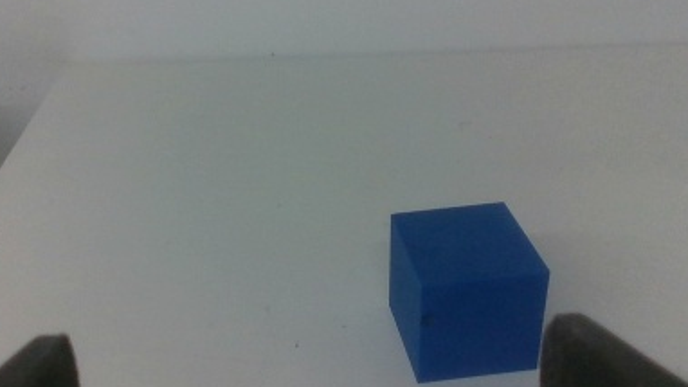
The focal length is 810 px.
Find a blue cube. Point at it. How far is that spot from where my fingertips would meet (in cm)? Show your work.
Where the fingertips would meet: at (324, 373), depth: about 11.9 cm
Blue cube: at (467, 267), depth: about 31.2 cm
Ahead = object depth - fingertip depth = 31.2 - 11.9 = 19.3 cm
Right of the fingertips: about 6.1 cm
Down from the fingertips: about 0.6 cm
Distance = sqrt(ahead^2 + right^2 + down^2) = sqrt(19.3^2 + 6.1^2 + 0.6^2) = 20.2 cm
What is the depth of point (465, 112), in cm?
54.4
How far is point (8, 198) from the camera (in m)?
0.478
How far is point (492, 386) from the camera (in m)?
0.331
